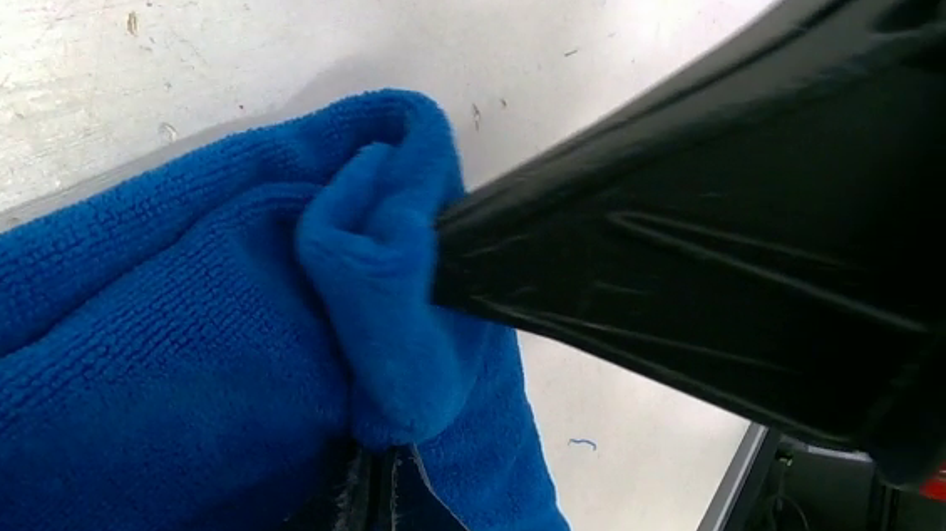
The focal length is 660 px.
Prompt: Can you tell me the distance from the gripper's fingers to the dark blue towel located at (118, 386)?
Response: The dark blue towel located at (118, 386) is located 65 millimeters from the end effector's fingertips.

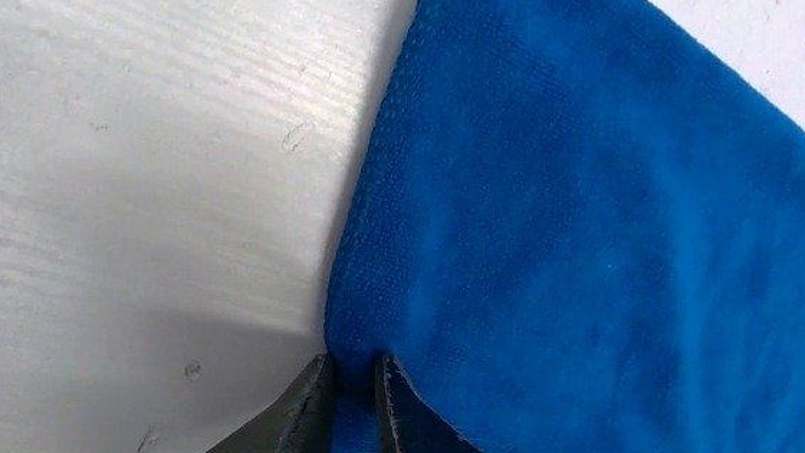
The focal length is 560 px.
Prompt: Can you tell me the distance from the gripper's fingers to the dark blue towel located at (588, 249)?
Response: The dark blue towel located at (588, 249) is located 79 millimeters from the end effector's fingertips.

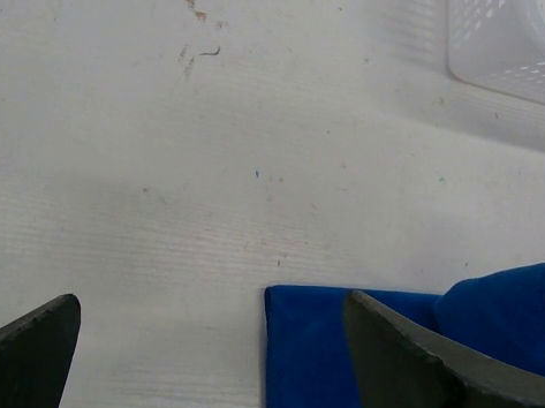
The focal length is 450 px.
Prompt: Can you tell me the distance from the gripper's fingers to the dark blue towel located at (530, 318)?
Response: The dark blue towel located at (530, 318) is located 188 millimeters from the end effector's fingertips.

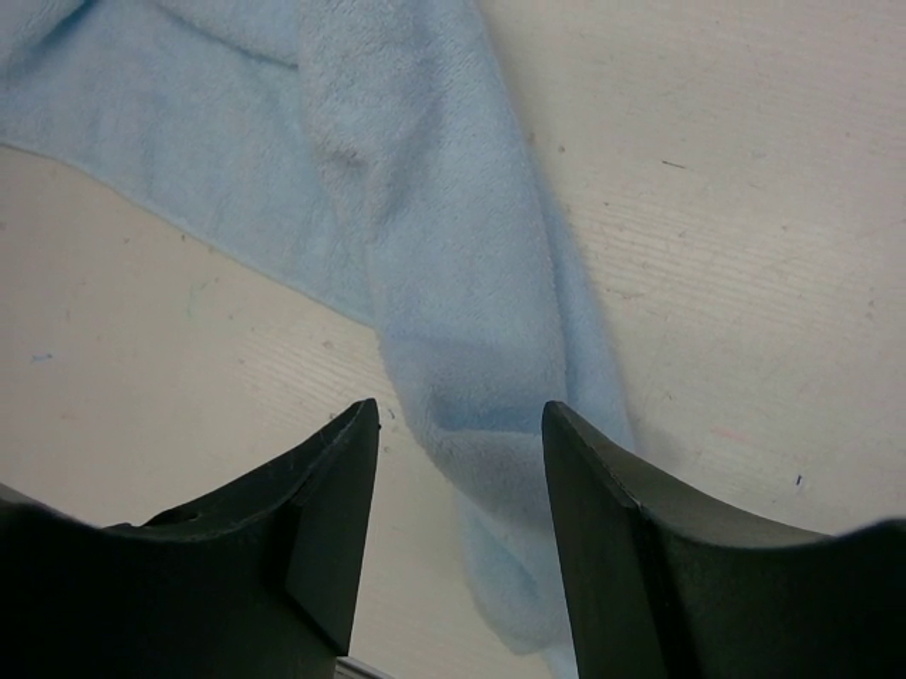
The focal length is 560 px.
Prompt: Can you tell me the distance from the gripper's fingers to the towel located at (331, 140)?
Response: The towel located at (331, 140) is located 136 millimeters from the end effector's fingertips.

